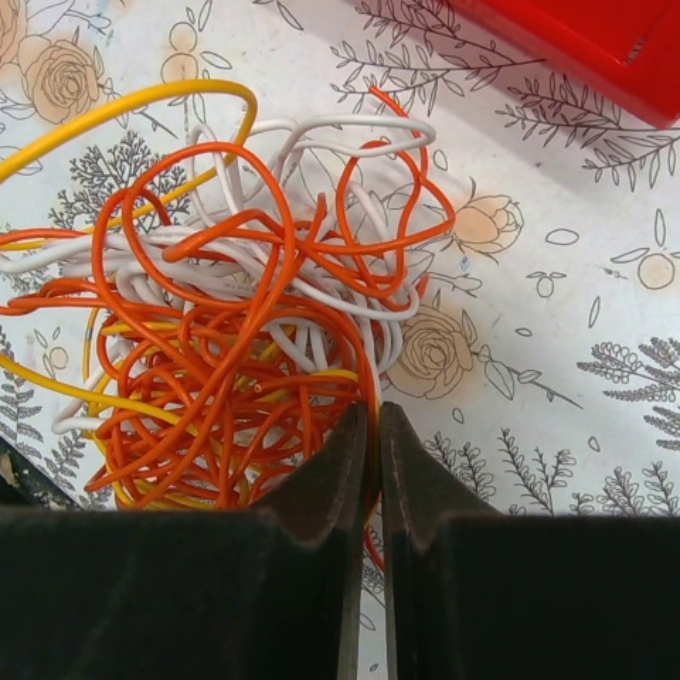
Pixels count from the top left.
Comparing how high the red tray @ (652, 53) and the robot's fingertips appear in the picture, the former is higher.
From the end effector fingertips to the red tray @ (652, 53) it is 0.10 meters.
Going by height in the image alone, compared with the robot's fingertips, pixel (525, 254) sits higher.
